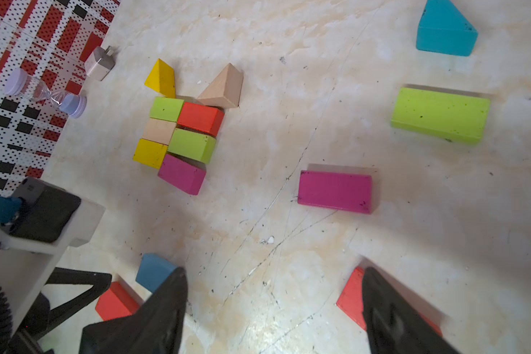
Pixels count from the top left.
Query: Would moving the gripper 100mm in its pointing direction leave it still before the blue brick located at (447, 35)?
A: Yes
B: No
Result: A: Yes
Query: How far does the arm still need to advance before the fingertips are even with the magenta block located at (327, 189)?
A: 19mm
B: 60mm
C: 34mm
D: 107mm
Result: D: 107mm
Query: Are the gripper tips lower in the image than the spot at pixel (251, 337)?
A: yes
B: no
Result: B: no
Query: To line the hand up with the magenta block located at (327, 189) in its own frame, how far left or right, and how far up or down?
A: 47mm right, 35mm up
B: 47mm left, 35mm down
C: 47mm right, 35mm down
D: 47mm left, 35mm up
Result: C: 47mm right, 35mm down
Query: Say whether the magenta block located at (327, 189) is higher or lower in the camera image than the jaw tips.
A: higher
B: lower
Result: A: higher
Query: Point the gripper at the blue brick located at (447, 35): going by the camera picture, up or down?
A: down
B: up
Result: B: up
